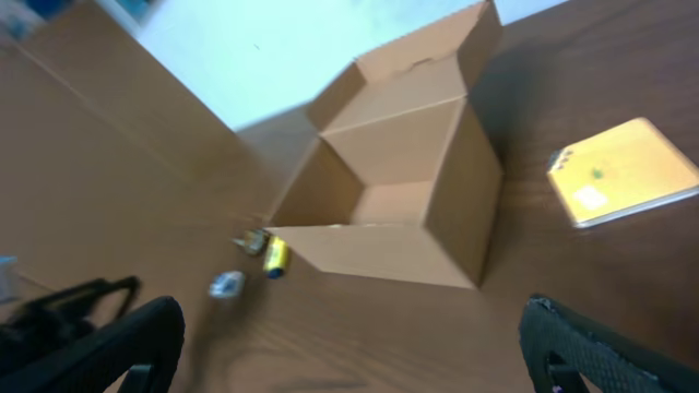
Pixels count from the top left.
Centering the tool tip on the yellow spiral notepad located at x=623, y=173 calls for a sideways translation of 0.21 meters right.
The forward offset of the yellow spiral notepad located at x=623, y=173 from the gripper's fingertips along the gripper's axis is 0.18 meters.
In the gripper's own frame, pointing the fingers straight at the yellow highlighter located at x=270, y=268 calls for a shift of 0.10 meters left and 0.20 meters down.
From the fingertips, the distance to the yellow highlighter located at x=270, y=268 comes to 0.37 meters.
